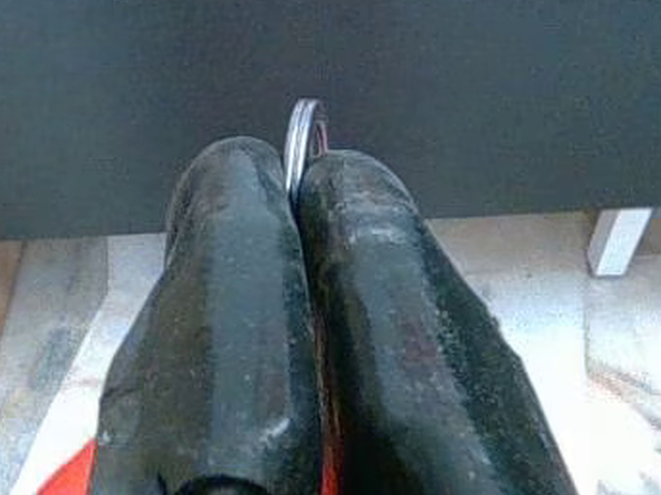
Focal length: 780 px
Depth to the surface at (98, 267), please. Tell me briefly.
The depth of the surface at (98, 267) is 103.1 cm.
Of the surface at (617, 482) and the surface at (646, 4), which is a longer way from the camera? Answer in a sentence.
In this photo, of the surface at (617, 482) and the surface at (646, 4), the more distant one is the surface at (617, 482).
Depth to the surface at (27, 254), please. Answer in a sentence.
In this image, the depth of the surface at (27, 254) is roughly 103.6 cm.
